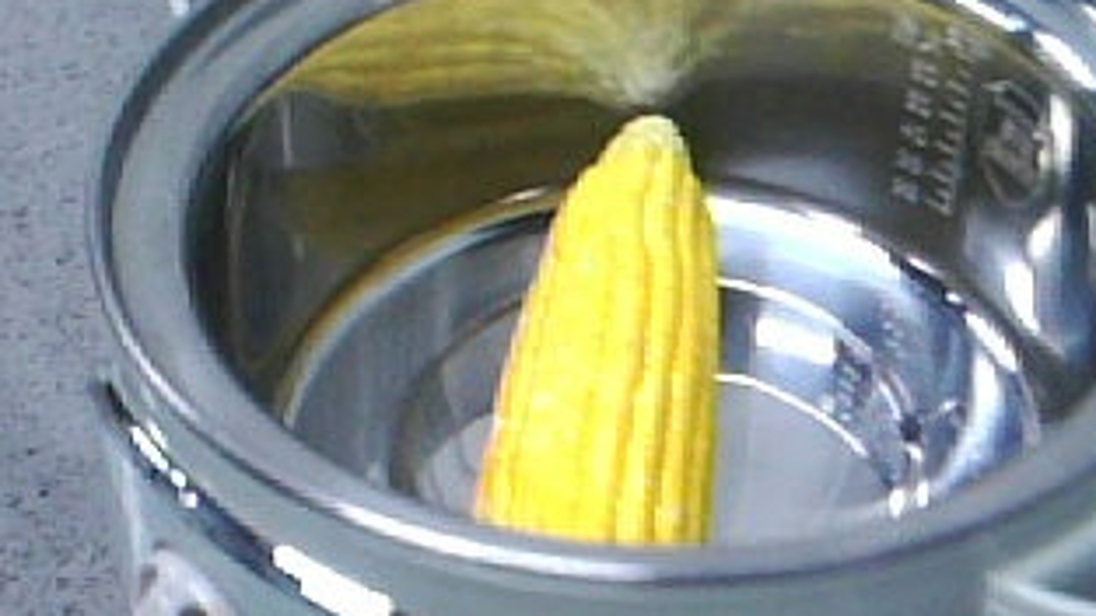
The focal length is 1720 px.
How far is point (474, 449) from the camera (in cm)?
44.5
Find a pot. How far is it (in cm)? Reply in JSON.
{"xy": [964, 162], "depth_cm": 42.6}
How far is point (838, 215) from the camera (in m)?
0.451
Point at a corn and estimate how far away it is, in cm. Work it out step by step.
Location: (600, 442)
Edge pixels: (518, 325), (714, 332)
Span in pixels = sqrt((714 - 518)^2 + (332 - 325)^2) = 196 px
True span ≈ 4.5 cm
Distance from the camera = focal length * true span / span in pixels = 1720 * 4.5 / 196 = 39.5 cm
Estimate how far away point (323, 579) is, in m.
0.307
